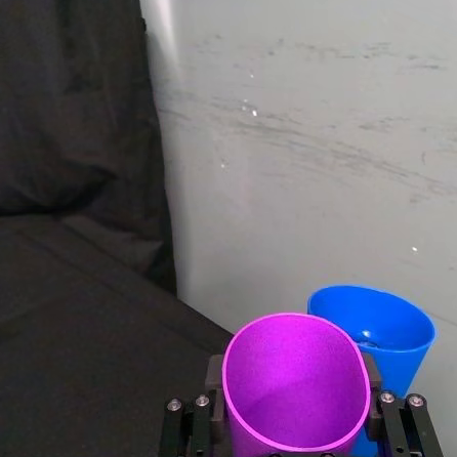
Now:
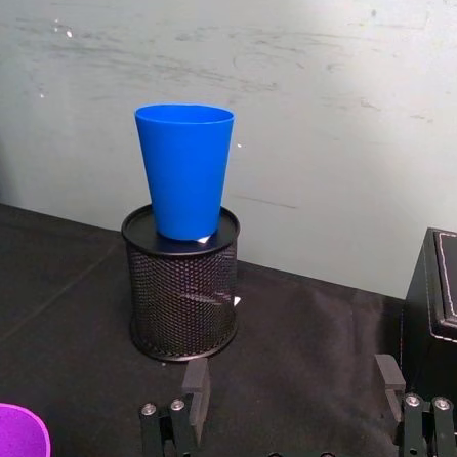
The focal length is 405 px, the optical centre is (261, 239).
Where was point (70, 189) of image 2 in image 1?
[234, 252]
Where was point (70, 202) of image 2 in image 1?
[232, 263]
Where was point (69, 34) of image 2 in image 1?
[254, 113]
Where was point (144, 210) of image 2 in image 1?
hidden
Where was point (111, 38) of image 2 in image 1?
[292, 120]
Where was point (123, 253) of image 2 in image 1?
hidden
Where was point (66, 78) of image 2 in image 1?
[245, 152]
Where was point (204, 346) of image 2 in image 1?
out of view
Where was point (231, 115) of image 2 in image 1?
[407, 340]
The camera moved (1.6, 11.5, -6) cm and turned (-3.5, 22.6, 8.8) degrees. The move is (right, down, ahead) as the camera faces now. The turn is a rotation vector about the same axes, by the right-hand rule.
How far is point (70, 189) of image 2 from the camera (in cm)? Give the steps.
In image 1: (234, 252)
Lens distortion: small
Without the rotation = (234, 252) rotated by (3.5, -22.6, -8.8) degrees = (61, 245)
Parallax in y = 245 - 189 = 56 px
Pixels from centre = 245 - 239 = 6 px
Depth = (focal length · move down - pixels from centre · move ahead) / parallax = (405 · 11.5 - 6 · (-6)) / 56 = (4657.5 - (-36)) / 56 = 4693.5 / 56 = 83.8 cm
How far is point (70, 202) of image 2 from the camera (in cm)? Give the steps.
In image 1: (232, 263)
Lens distortion: small
Without the rotation = (232, 263) rotated by (3.5, -22.6, -8.8) degrees = (61, 257)
Parallax in y = 257 - 202 = 55 px
Pixels from centre = 257 - 239 = 18 px
Depth = (focal length · move down - pixels from centre · move ahead) / parallax = (405 · 11.5 - 18 · (-6)) / 55 = (4657.5 - (-108)) / 55 = 4765.5 / 55 = 86.6 cm
